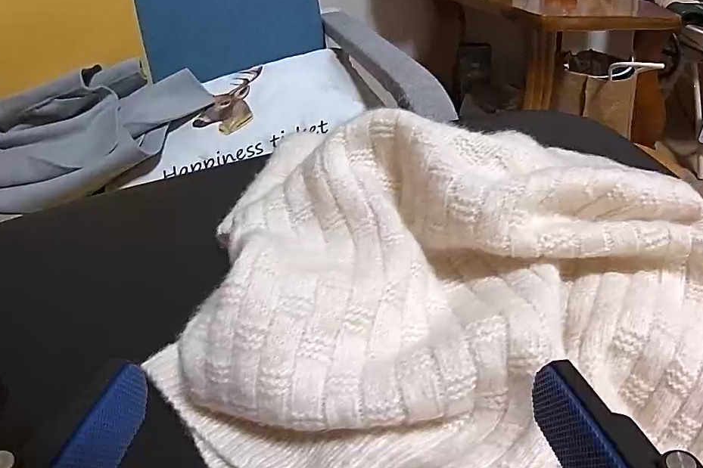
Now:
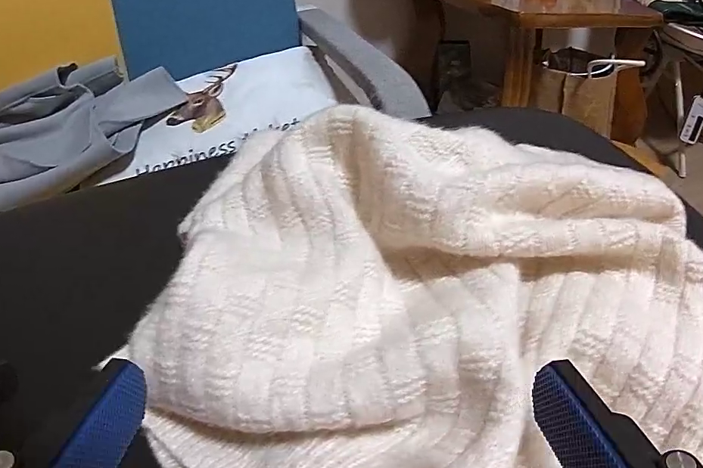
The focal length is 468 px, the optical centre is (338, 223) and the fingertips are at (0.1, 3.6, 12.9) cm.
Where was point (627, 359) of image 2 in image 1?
[663, 355]
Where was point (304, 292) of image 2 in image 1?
[355, 292]
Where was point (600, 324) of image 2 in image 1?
[637, 322]
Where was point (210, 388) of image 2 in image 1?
[263, 387]
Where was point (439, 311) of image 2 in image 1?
[487, 310]
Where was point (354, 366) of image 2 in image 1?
[408, 364]
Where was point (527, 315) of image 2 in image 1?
[567, 314]
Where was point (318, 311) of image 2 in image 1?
[368, 311]
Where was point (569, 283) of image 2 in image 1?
[605, 283]
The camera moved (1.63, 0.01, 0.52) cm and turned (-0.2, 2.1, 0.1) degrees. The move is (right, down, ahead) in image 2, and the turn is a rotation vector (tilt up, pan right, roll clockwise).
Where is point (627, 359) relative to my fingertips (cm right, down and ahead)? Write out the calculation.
Match in image 1: (663, 355)
Lens distortion: too large to triangulate
Depth ≈ 17.2 cm
Right of the camera ≈ 12.8 cm
Down from the camera ≈ 6.1 cm
Offset = (right, down, depth) − fingertips = (12.8, 6.1, 17.2) − (0.1, 3.6, 12.9) = (12.7, 2.5, 4.3) cm
Between the fingers? no
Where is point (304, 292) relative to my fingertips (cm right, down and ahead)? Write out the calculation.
Match in image 1: (355, 292)
Lens distortion: small
Corrected for the turn = (355, 292) rotated by (0.2, -2.1, -0.1) degrees = (338, 290)
Disparity in x = 338 − 304 = 34 px
Pixels from centre = 338 − 338 = 0 px
Depth = (focal length × move right − pixels from centre × move ahead) / disparity = (468 × 1.63 − 0 × 0.52) / 34 = (762.84 − 0) / 34 = 762.84 / 34 = 22.4 cm
Right of the camera = (x − centre x) × depth / focal length = (304 − 338) × 22.4 / 468 = -1.6 cm
Down from the camera = (y − centre y) × depth / focal length = (292 − 223) × 22.4 / 468 = 3.3 cm
Offset = (right, down, depth) − fingertips = (-1.6, 3.3, 22.4) − (0.1, 3.6, 12.9) = (-1.7, -0.3, 9.5) cm
Between the fingers? no
